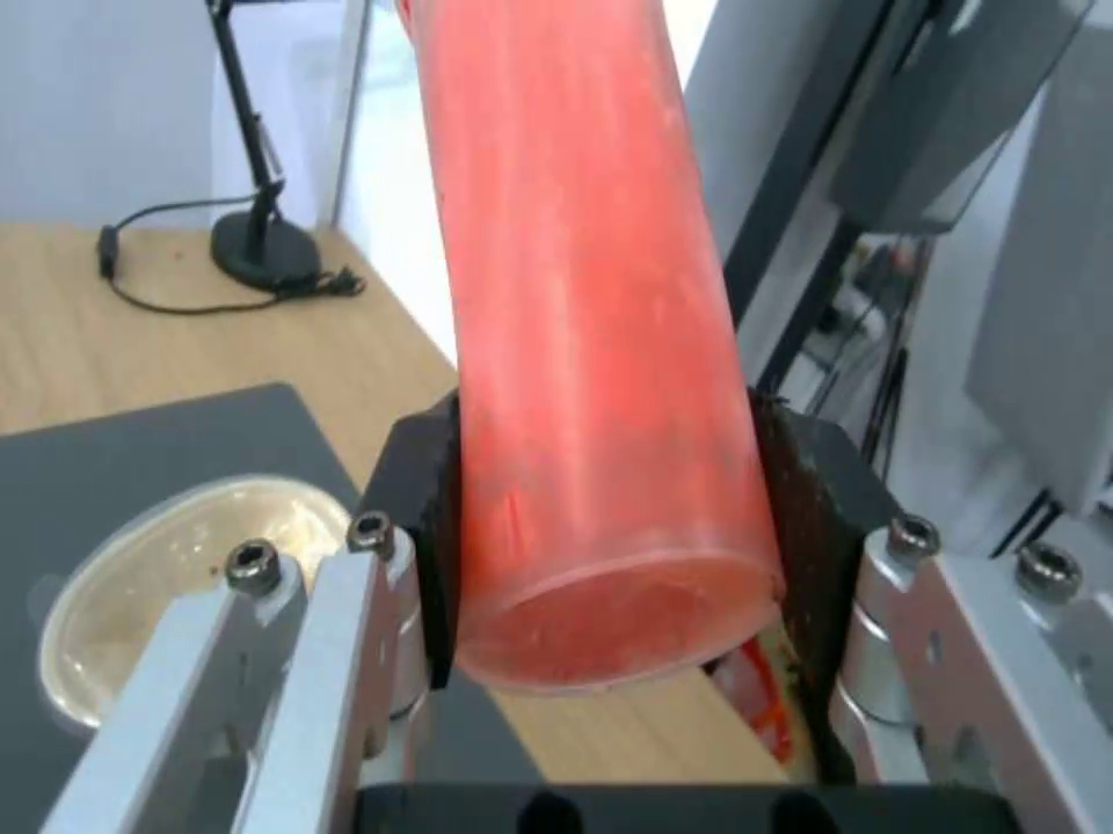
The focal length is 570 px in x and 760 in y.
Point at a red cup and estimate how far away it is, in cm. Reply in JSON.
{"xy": [593, 349], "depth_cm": 10.2}
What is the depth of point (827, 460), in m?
0.101
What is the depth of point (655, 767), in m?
0.570
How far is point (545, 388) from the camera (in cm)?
10.2
